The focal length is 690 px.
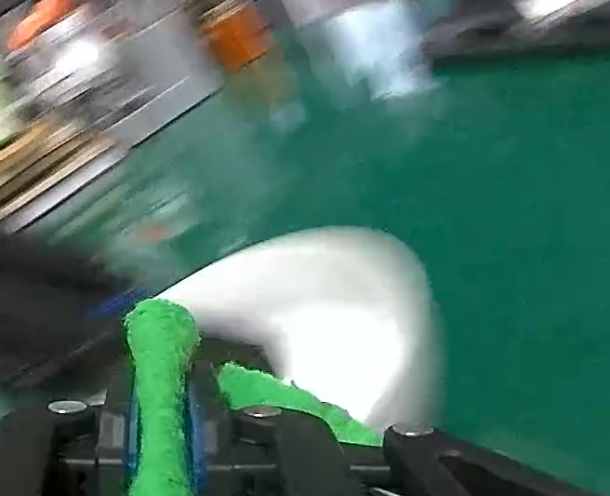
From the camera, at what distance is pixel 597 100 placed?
327 mm

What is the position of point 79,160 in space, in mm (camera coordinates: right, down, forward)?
(-206, -80, 610)

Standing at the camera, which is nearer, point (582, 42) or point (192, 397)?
point (192, 397)

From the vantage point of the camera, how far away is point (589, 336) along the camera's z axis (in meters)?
0.21

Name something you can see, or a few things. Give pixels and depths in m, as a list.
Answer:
- green cloth (162, 405): 0.116 m

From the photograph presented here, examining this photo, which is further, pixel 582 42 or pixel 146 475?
pixel 582 42

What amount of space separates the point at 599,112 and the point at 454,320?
0.14m

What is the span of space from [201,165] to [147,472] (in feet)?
1.43

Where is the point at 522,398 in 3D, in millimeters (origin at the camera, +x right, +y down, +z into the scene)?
(69, 46, 206)

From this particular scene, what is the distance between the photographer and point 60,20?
0.71 m

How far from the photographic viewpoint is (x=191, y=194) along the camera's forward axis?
47.4 centimetres

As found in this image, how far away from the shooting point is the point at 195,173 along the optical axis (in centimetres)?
50.7

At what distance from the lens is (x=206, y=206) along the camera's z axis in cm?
44.5

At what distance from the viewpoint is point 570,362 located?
20.8 centimetres

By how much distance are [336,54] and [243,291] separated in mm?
415

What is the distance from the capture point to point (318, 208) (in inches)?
14.59

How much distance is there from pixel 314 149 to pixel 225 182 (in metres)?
0.07
